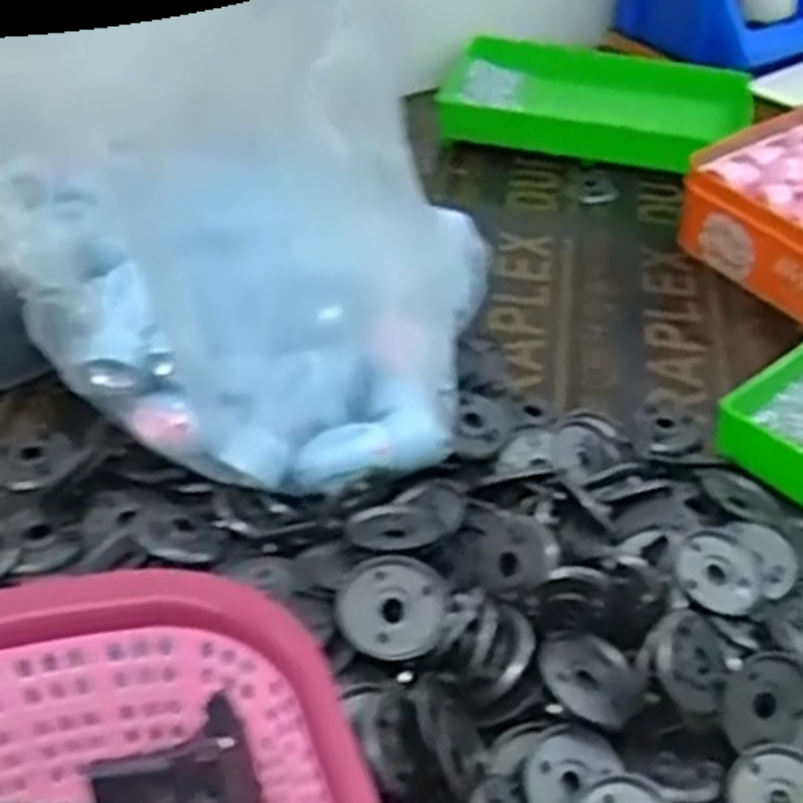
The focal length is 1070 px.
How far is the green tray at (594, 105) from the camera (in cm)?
87.3
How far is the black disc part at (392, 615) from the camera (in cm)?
43.2
